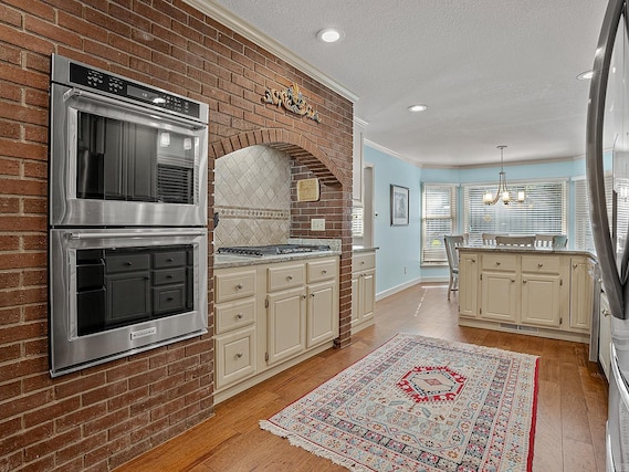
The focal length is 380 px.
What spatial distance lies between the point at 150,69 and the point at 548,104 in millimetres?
3885

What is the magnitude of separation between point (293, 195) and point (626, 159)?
3178mm

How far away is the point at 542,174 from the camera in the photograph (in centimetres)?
713

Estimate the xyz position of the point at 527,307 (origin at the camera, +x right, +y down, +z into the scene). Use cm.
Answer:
(223, 75, 404)

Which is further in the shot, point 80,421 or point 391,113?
point 391,113

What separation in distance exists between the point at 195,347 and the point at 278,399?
2.32ft

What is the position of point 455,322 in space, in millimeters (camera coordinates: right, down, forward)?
(1672, 1022, 4544)

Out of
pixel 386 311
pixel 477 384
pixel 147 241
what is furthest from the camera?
pixel 386 311

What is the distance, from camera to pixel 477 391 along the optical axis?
258 cm

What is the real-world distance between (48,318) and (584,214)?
25.7 ft

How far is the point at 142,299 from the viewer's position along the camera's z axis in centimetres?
186

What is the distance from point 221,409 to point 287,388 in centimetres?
50

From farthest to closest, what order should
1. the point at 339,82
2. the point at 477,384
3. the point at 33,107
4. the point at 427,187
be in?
the point at 427,187 > the point at 339,82 > the point at 477,384 > the point at 33,107

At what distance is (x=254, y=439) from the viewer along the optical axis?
2.01 metres

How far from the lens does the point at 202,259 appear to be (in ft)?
6.99

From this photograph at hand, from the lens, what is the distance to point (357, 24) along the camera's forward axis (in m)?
2.41

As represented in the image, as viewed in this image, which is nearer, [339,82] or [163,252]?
[163,252]

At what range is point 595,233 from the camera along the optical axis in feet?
2.94

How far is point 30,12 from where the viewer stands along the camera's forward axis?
1436mm

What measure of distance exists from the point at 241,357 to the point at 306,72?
2.24 metres

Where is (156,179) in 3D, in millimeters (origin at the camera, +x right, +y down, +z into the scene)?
(-803, -286, 1893)

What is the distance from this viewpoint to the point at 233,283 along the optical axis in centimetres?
241
